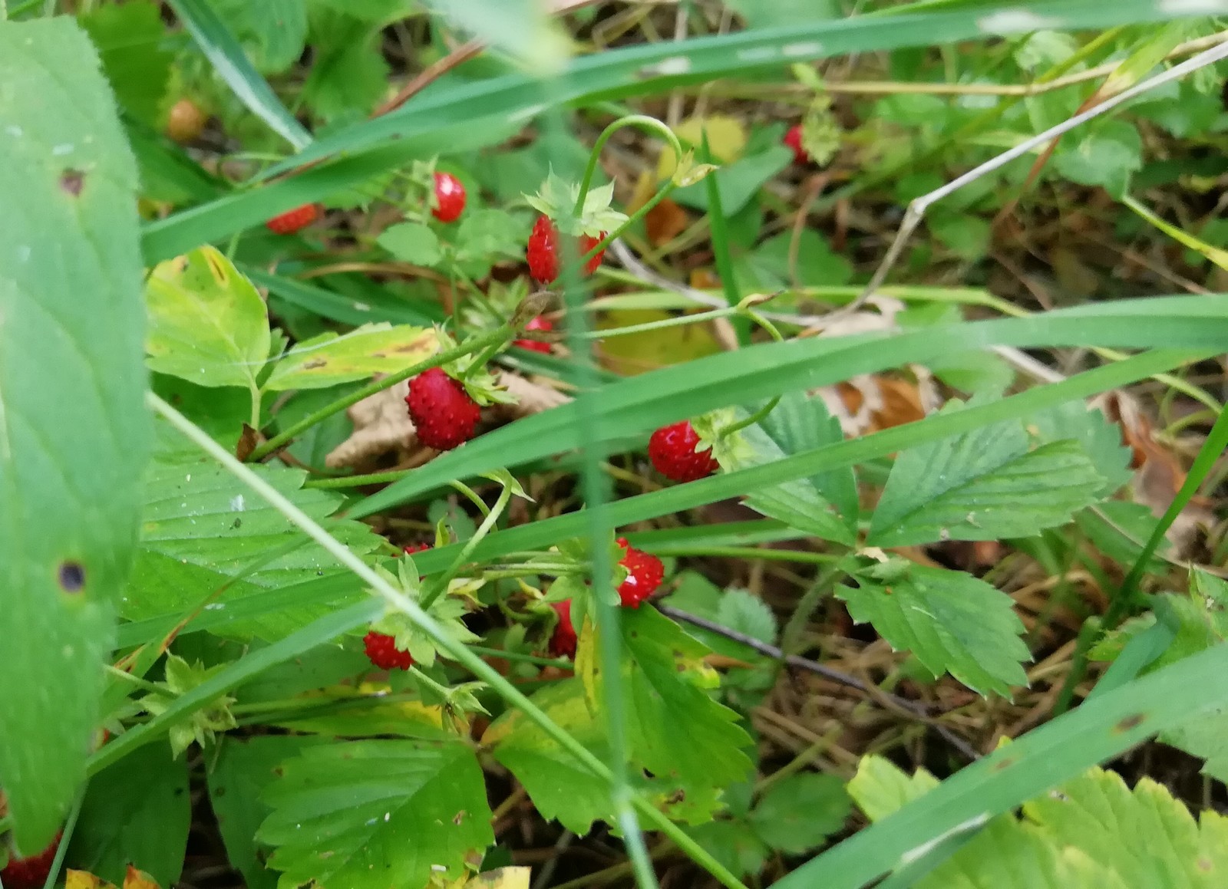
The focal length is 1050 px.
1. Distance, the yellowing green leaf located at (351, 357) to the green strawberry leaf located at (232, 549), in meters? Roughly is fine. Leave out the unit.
0.04
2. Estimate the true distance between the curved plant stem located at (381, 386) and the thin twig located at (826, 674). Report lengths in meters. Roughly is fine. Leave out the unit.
0.10
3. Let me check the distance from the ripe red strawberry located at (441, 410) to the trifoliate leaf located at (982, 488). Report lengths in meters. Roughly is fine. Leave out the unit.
0.09
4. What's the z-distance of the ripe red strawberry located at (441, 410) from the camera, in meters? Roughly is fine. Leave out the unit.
0.16
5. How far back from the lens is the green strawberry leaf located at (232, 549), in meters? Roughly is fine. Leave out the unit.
0.15
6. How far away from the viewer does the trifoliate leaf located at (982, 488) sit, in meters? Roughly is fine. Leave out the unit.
0.17
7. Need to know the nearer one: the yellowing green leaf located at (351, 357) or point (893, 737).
yellowing green leaf located at (351, 357)
